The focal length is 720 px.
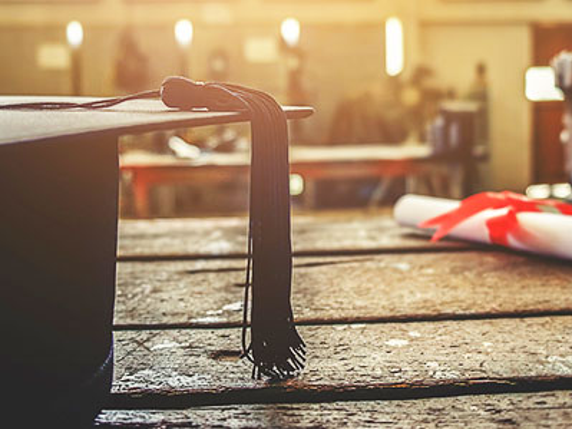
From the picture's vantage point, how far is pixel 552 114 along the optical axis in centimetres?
701

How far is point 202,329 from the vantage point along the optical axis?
0.67 metres

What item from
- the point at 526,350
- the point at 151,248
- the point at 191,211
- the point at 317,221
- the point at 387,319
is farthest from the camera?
the point at 191,211

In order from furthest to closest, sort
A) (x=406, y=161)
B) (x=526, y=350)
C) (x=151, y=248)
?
1. (x=406, y=161)
2. (x=151, y=248)
3. (x=526, y=350)

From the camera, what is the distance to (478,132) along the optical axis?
6.62 m

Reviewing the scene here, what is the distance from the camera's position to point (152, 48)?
662cm

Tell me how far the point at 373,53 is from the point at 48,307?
6.53 meters

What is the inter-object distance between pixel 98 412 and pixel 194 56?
252 inches

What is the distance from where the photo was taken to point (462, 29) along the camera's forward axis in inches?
266

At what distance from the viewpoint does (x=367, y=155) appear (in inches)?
142

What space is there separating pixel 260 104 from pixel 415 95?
614 cm

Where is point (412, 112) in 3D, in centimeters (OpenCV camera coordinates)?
(114, -92, 641)

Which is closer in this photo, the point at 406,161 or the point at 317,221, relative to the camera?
the point at 317,221

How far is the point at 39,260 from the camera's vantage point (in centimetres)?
44

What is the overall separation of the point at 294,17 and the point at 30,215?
6528 mm

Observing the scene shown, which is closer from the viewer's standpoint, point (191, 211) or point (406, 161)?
point (406, 161)

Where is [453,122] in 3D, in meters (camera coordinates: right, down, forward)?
(0.82, -0.45, 3.48)

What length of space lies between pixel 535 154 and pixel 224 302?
266 inches

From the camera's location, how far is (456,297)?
76cm

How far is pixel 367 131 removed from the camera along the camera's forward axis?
6.54 metres

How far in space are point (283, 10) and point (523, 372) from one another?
6470mm

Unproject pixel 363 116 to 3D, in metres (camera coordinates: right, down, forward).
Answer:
(0.71, -0.90, 6.56)

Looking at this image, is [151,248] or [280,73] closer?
[151,248]
